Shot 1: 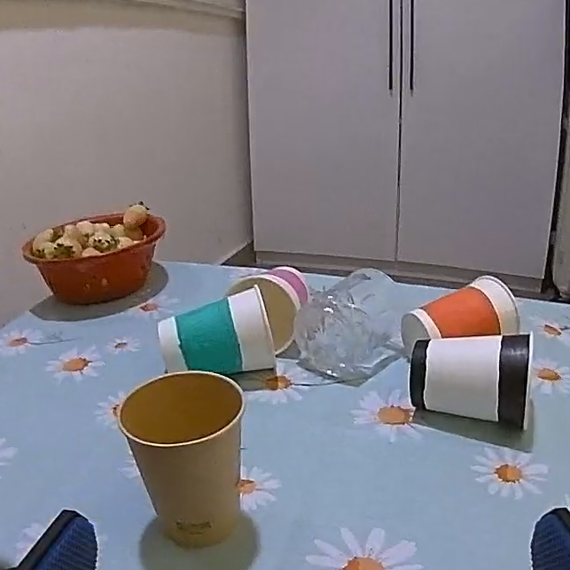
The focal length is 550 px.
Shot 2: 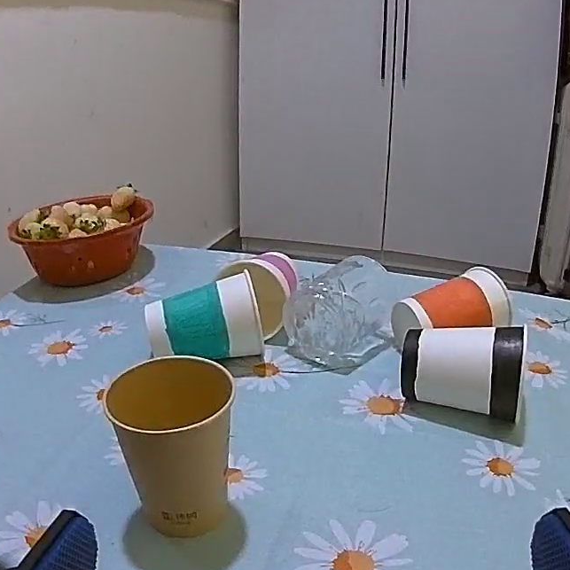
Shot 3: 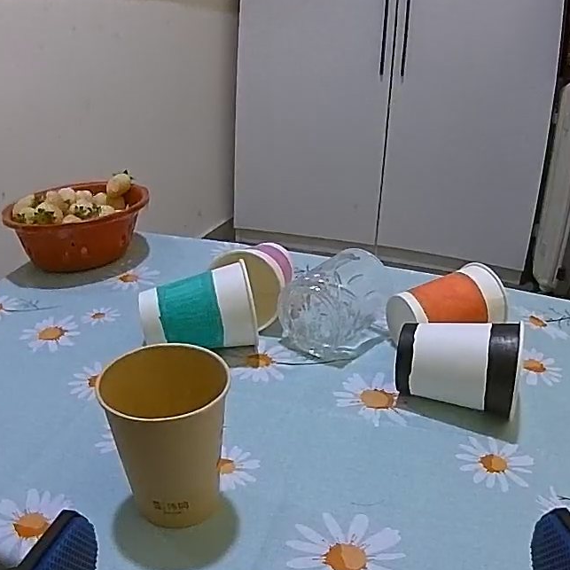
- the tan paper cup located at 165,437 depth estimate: 25.1 centimeters
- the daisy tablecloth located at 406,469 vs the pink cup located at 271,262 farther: The pink cup
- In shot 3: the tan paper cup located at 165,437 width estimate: 5.7 centimeters
